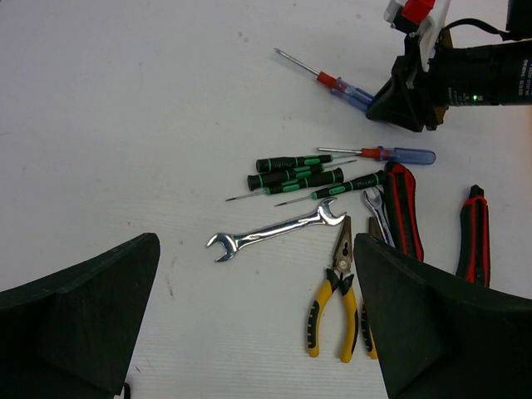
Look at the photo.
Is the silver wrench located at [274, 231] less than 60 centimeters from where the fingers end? Yep.
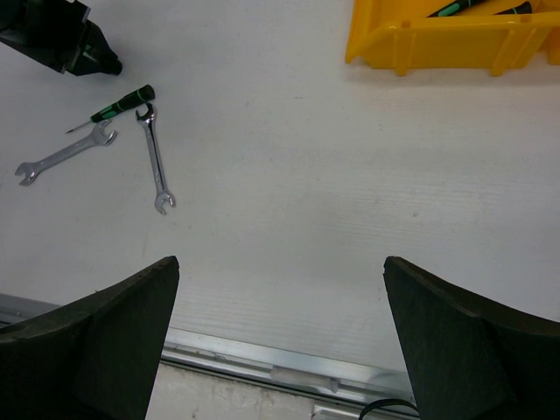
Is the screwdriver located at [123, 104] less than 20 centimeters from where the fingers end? Nope.
